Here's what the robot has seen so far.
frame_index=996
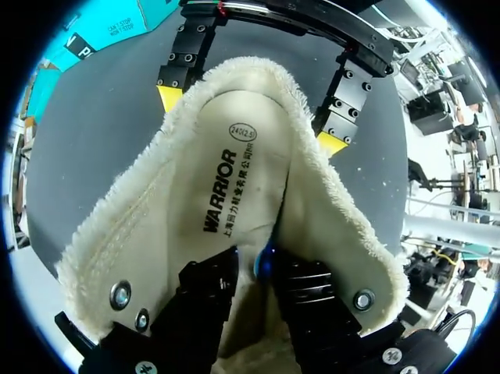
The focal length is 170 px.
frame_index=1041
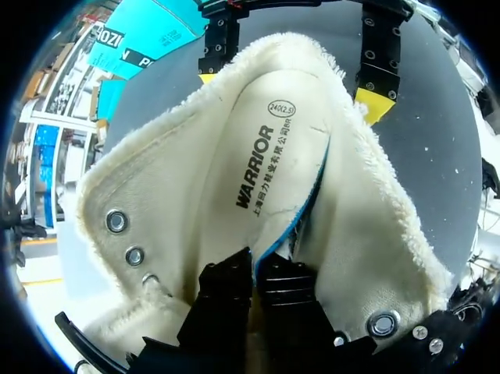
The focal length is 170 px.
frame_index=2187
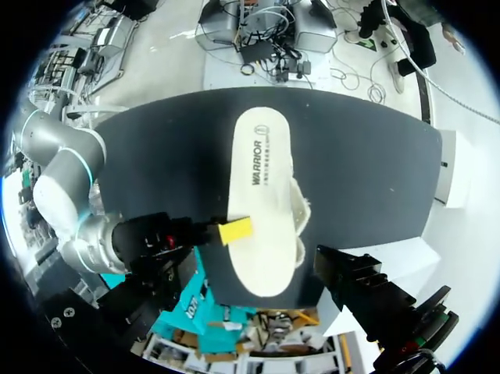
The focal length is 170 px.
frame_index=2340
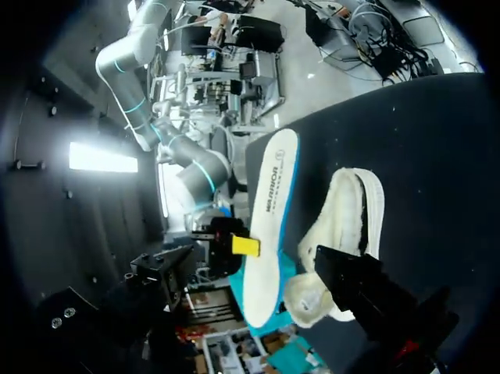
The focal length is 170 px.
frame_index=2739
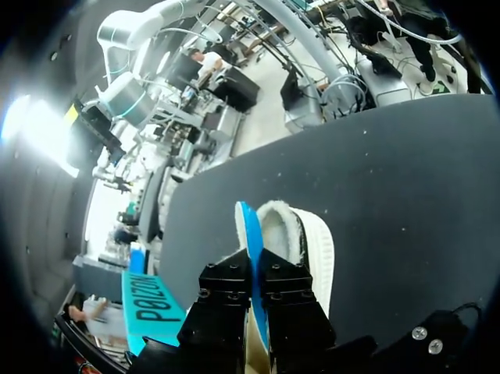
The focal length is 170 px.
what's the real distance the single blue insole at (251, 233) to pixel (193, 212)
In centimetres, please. 34.1
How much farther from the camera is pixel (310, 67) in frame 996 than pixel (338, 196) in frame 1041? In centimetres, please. 6.2
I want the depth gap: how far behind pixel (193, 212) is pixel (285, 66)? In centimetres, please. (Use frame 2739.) 49.4
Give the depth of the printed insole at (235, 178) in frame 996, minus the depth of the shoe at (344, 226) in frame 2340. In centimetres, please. -14.6
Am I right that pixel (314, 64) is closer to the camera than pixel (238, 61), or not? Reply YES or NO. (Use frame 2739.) YES.
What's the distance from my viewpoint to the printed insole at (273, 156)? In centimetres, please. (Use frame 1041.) 9.2
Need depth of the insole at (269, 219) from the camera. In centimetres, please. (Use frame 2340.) 18.4
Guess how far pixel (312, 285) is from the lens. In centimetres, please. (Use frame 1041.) 6.8
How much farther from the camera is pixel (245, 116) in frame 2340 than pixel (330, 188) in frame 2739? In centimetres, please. 266.5
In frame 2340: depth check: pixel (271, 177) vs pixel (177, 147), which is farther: pixel (177, 147)
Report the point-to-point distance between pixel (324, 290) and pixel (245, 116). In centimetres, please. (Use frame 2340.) 306.5
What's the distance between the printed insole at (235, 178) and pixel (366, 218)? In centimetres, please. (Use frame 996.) 13.5
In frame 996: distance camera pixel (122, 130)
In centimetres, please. 10.3
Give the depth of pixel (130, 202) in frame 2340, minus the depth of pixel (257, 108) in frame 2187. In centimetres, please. 306.8
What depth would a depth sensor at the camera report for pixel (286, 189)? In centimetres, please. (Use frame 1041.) 9.0
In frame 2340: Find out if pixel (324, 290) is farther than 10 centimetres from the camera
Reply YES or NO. YES.
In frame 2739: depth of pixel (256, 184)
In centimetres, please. 25.8
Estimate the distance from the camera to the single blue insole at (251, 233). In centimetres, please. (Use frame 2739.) 10.8
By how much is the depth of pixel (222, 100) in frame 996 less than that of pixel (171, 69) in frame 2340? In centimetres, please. 341.1
